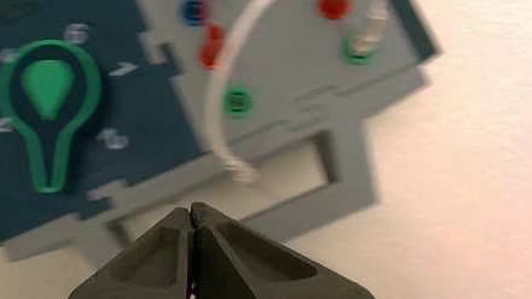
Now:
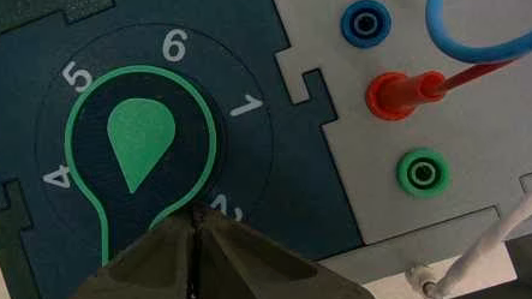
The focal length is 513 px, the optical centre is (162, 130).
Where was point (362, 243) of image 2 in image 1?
[202, 152]
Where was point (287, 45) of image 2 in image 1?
[145, 28]
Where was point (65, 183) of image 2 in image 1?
[6, 129]
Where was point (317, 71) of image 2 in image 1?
[167, 44]
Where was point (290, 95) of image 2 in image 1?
[147, 59]
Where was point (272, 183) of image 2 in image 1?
[141, 117]
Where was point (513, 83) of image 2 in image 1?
[288, 42]
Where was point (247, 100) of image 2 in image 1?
[121, 65]
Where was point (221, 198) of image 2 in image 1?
[112, 131]
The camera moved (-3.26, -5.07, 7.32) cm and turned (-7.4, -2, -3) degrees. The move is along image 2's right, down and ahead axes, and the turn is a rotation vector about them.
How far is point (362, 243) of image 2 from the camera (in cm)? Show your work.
Same point in image 1: (202, 152)
Lens distortion: small
Without the rotation = (202, 152) rotated by (7.4, 2, 3) degrees = (221, 88)
Parallax in y = 88 − 243 = -155 px
Pixels from centre = 88 − 130 = -42 px
Depth = (focal length × move down − pixels from centre × move ahead) / parallax = (513 × (-5.07) − (-42) × 7.32) / (-155) = (-2600.91 − (-307.44)) / (-155) = -2293.47 / (-155) = 14.8 cm
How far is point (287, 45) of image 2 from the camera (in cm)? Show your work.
Same point in image 1: (145, 28)
Lens distortion: small
Without the rotation = (145, 28) rotated by (7.4, 2, 3) degrees = (170, -43)
Parallax in x = 170 − 287 = -117 px
Pixels from centre = 170 − 162 = 8 px
Depth = (focal length × move right − pixels from centre × move ahead) / parallax = (513 × (-3.26) − 8 × 7.32) / (-117) = (-1672.38 − 58.56) / (-117) = -1730.94 / (-117) = 14.8 cm
